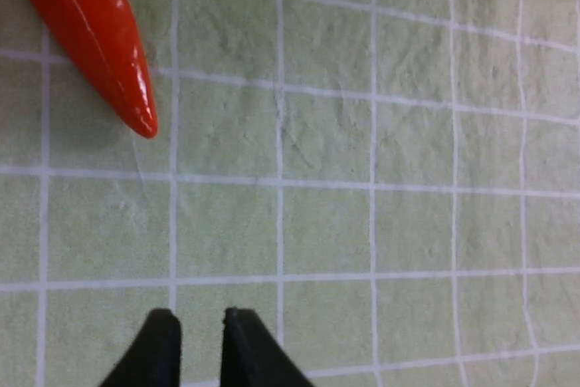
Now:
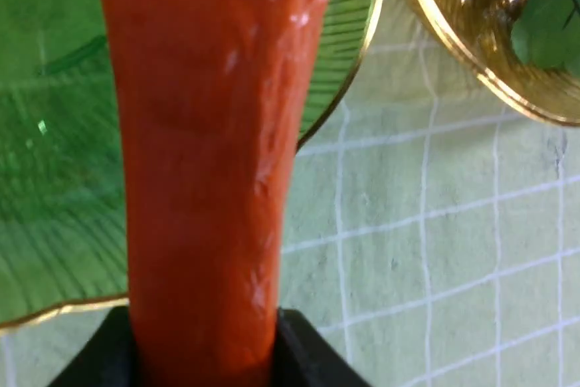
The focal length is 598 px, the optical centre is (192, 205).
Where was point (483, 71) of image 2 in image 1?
out of view
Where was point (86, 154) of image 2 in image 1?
out of view
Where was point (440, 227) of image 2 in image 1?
[533, 56]
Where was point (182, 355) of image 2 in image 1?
out of view
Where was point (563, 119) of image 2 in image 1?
out of view
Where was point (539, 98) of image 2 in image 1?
out of view
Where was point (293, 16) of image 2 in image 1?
out of view
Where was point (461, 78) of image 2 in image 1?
out of view
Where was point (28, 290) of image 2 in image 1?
out of view
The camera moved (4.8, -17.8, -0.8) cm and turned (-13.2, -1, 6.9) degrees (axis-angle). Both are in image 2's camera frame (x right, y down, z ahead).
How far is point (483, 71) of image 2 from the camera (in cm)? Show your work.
Match in image 1: out of view, so can't triangulate
Depth: about 24.5 cm
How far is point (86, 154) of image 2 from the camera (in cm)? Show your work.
Match in image 1: out of view, so can't triangulate
Depth: about 21.5 cm
